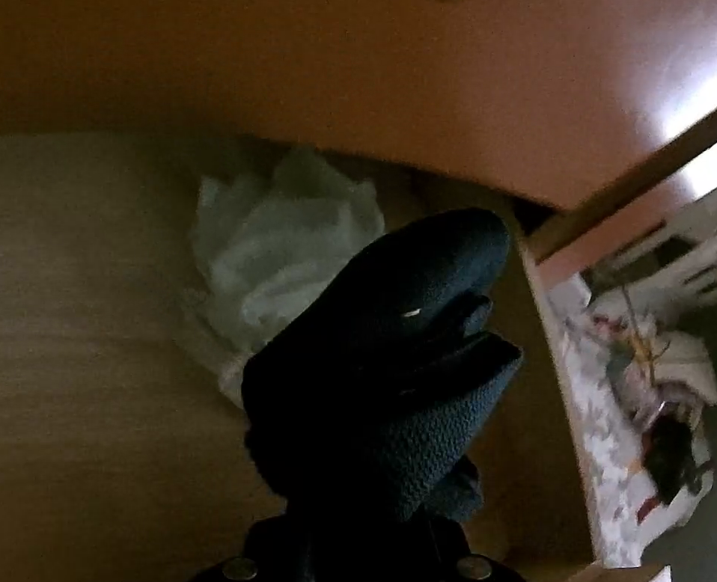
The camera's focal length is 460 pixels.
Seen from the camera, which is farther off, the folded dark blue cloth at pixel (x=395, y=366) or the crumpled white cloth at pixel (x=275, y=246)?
the crumpled white cloth

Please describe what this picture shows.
A bunched dark blue fabric item is seen close to the camera above a wooden drawer or compartment containing a crumpled, whitish, thin material, with a cluttered patterned surface visible to the right.

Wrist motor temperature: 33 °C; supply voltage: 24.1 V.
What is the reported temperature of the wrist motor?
The reported wrist motor temperature is 33 °C.

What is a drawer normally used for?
A drawer is normally used for storing items.

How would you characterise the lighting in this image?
Dim, with a bright reflection at upper right.

